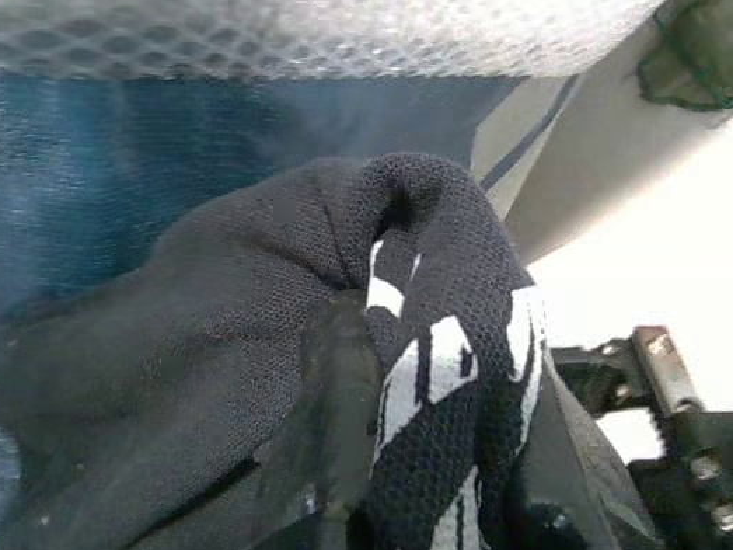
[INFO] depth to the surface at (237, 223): 11.2 cm.
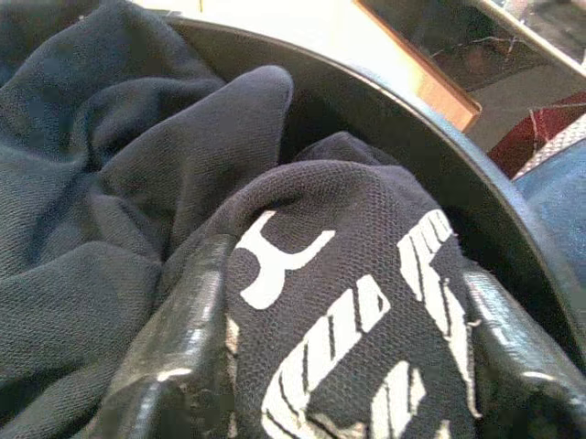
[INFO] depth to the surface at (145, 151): 12.5 cm.
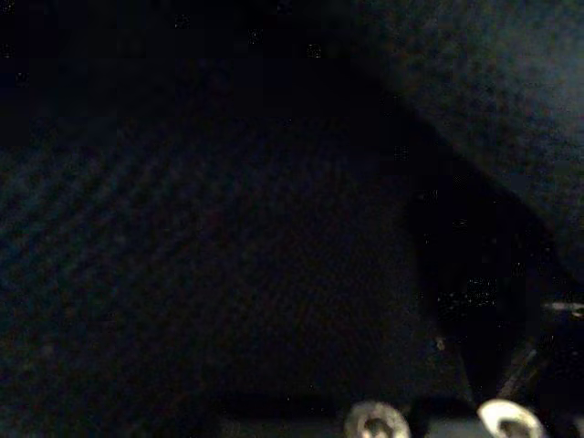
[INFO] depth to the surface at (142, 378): 6.8 cm.
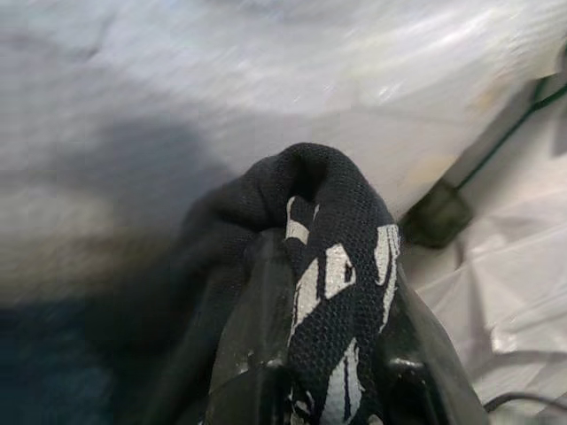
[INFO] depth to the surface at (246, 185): 10.9 cm.
